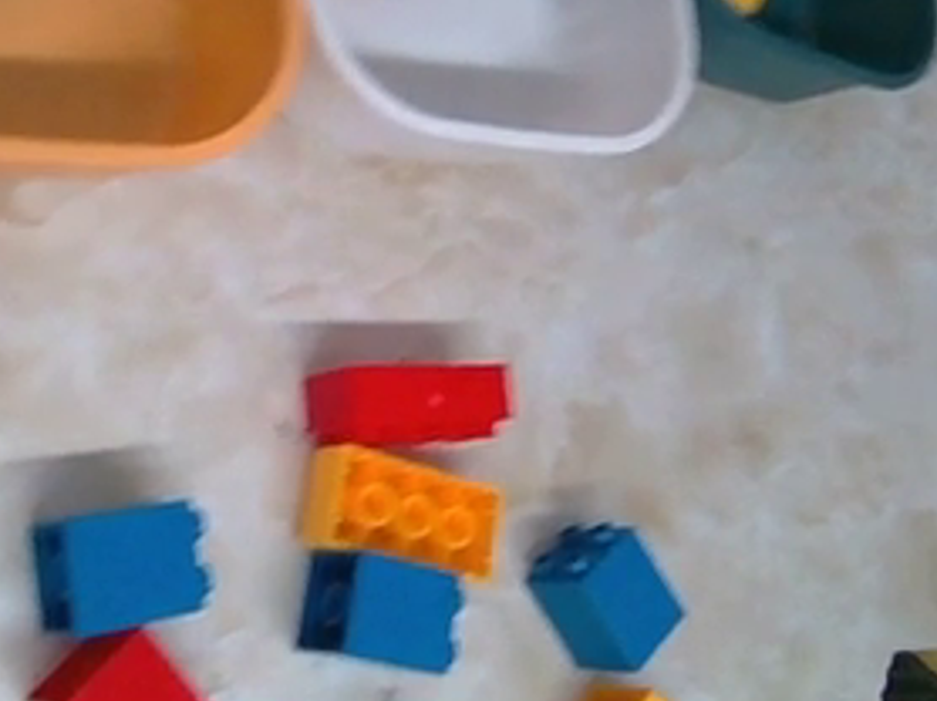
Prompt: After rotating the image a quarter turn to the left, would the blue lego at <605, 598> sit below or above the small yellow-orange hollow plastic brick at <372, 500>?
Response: Above

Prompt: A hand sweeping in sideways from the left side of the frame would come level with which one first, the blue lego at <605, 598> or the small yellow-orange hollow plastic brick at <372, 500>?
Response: The small yellow-orange hollow plastic brick

